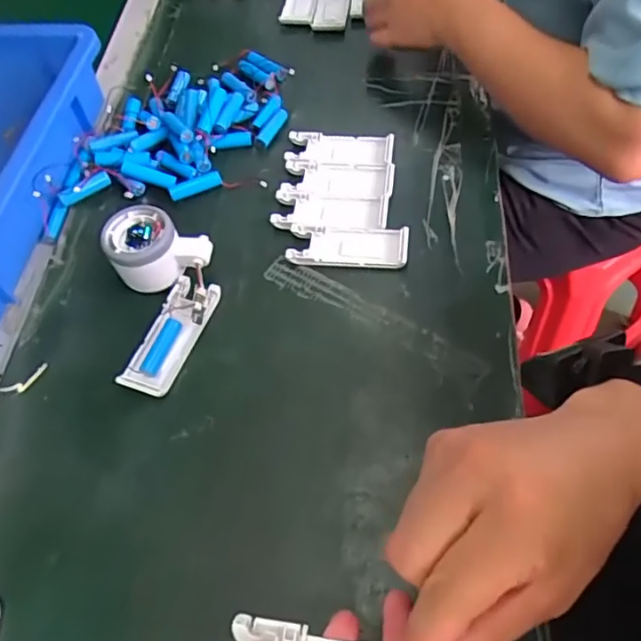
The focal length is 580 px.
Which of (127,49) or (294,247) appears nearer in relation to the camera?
(294,247)

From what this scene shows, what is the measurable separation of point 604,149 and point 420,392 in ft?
0.883

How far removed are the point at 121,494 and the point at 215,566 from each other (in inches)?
3.44

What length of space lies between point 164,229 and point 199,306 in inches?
2.88

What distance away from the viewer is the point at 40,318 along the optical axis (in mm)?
507

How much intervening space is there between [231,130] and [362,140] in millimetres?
135

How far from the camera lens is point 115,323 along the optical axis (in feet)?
1.679

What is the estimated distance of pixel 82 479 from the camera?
43.5 centimetres

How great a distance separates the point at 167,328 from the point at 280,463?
15.1cm

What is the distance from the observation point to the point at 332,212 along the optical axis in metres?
0.540

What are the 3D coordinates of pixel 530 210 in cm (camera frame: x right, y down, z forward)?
(26.6, -14.0, 72.0)

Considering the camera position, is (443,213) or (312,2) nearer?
(443,213)

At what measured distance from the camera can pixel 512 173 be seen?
0.740 metres

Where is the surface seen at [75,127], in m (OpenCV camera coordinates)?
(-0.246, -0.195, 0.596)

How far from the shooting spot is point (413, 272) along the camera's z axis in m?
0.500

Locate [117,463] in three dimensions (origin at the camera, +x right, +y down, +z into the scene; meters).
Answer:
(-0.148, 0.105, 0.440)

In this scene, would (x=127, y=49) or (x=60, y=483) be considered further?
(x=127, y=49)

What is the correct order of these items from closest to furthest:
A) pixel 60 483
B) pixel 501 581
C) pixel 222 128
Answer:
pixel 501 581 → pixel 60 483 → pixel 222 128

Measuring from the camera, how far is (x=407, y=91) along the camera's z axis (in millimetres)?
627

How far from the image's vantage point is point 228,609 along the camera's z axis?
1.263 feet

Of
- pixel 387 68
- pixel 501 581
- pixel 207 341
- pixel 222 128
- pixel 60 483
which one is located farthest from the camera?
pixel 387 68

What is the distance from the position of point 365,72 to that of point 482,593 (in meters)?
0.581

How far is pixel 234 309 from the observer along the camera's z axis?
0.507 metres
